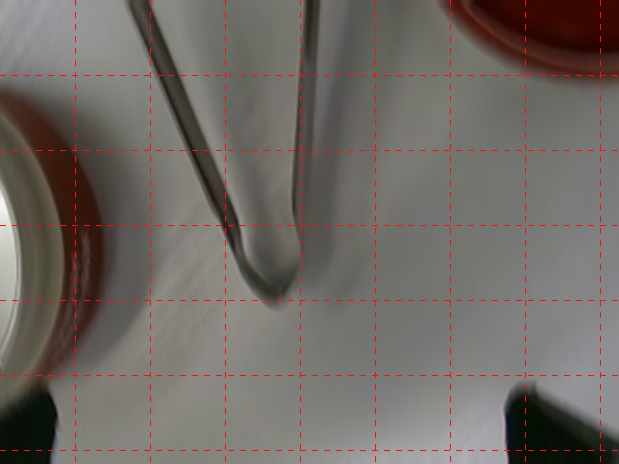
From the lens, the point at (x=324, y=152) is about 23.9cm away.
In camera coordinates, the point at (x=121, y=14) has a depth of 24.6cm.
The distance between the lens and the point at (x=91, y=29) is 24.8cm.
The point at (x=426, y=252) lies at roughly 23.6cm from the camera.
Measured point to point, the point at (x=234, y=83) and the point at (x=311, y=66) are 2.5cm apart.
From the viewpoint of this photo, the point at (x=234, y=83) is 24.2cm away.
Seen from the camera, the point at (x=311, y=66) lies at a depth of 23.8cm.
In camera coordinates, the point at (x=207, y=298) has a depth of 24.7cm.
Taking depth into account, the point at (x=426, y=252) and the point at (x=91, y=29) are 12.9cm apart.
